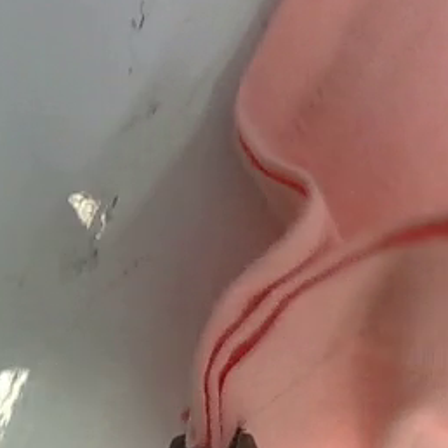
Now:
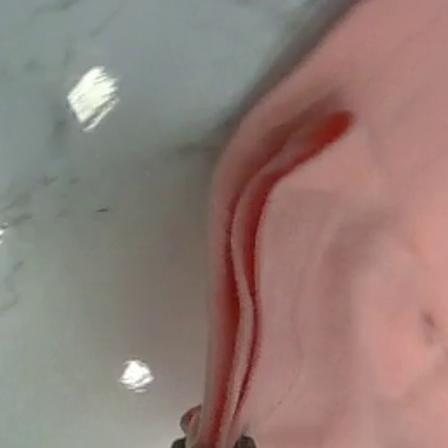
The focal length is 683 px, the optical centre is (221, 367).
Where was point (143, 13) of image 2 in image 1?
out of view
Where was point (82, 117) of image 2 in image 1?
out of view
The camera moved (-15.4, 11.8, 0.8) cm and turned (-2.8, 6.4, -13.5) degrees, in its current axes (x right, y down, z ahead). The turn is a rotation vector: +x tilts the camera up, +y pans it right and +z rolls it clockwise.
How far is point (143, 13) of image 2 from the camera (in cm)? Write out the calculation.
Match in image 1: out of view, so can't triangulate
Estimated depth ≈ 13.6 cm
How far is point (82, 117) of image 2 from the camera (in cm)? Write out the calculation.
Match in image 1: out of view, so can't triangulate
Estimated depth ≈ 14.5 cm
